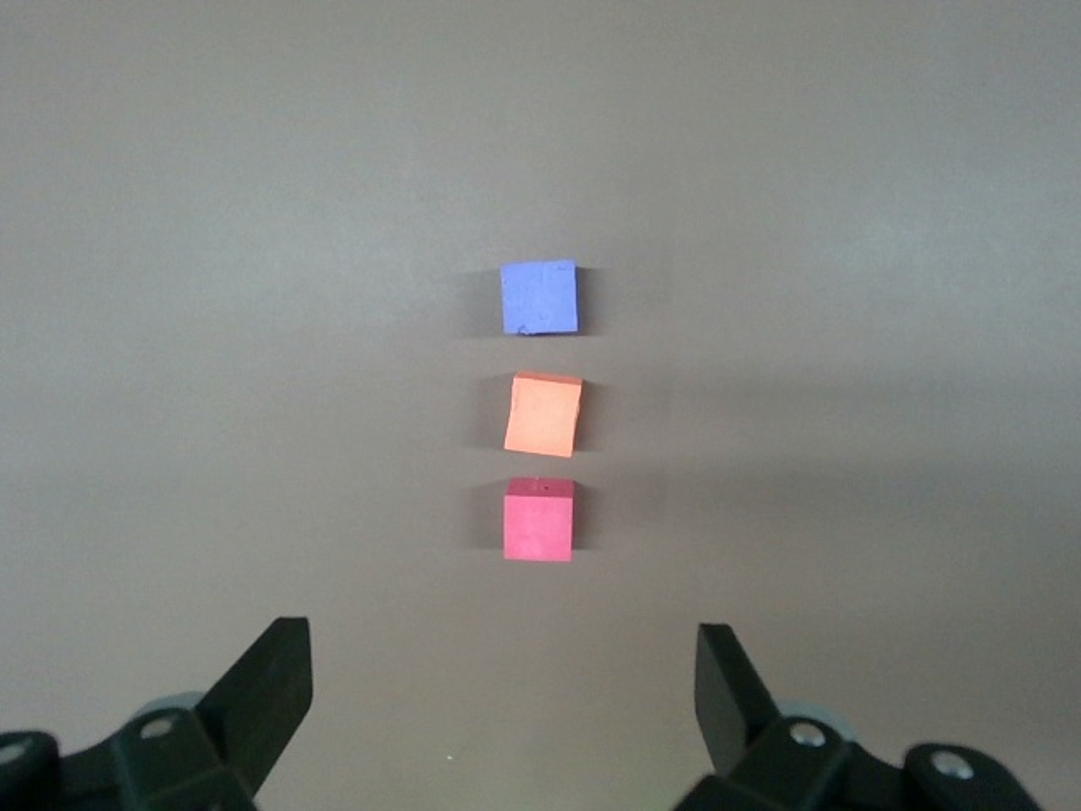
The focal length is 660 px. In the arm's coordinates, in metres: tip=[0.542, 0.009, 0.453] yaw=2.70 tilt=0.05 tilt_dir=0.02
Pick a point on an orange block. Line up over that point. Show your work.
Orange block: at (546, 416)
Going straight down, the gripper lands at: (556, 433)
Error right in the image ≈ -0.008 m
Error up in the image ≈ 0.015 m
Image right, in the arm's axes = (cos(yaw), sin(yaw)) = (cos(2.70), sin(2.70)) = (-0.904, 0.427)
Image up, in the arm's axes = (-sin(yaw), cos(yaw)) = (-0.427, -0.904)
Move = error right · image right + error up · image up = -0.008 · (-0.904, 0.427) + 0.015 · (-0.427, -0.904) = (0.001, -0.017) m
Goal = tip + move = (0.542, 0.009) + (0.001, -0.017) = (0.543, -0.008) m
Distance to move = √(0.001² + (-0.017)²) = 0.017 m
Lined up already (within 0.02 m)? 0.017 < 0.02, so yes
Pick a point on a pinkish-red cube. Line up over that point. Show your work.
Pinkish-red cube: at (541, 519)
Going straight down, the gripper lands at: (556, 433)
Error right in the image ≈ -0.015 m
Error up in the image ≈ -0.076 m
Image right, in the arm's axes = (cos(yaw), sin(yaw)) = (cos(2.70), sin(2.70)) = (-0.904, 0.427)
Image up, in the arm's axes = (-sin(yaw), cos(yaw)) = (-0.427, -0.904)
Move = error right · image right + error up · image up = -0.015 · (-0.904, 0.427) + (-0.076) · (-0.427, -0.904) = (0.046, 0.062) m
Goal = tip + move = (0.542, 0.009) + (0.046, 0.062) = (0.588, 0.071) m
Distance to move = √(0.046² + 0.062²) = 0.077 m
Lined up already (within 0.02 m)? 0.077 ≥ 0.02, so no
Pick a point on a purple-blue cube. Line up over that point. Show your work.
Purple-blue cube: at (541, 299)
Going straight down, the gripper lands at: (556, 433)
Error right in the image ≈ -0.010 m
Error up in the image ≈ 0.113 m
Image right, in the arm's axes = (cos(yaw), sin(yaw)) = (cos(2.70), sin(2.70)) = (-0.904, 0.427)
Image up, in the arm's axes = (-sin(yaw), cos(yaw)) = (-0.427, -0.904)
Move = error right · image right + error up · image up = -0.010 · (-0.904, 0.427) + 0.113 · (-0.427, -0.904) = (-0.039, -0.106) m
Goal = tip + move = (0.542, 0.009) + (-0.039, -0.106) = (0.503, -0.097) m
Distance to move = √((-0.039)² + (-0.106)²) = 0.113 m
Lined up already (within 0.02 m)? 0.113 ≥ 0.02, so no
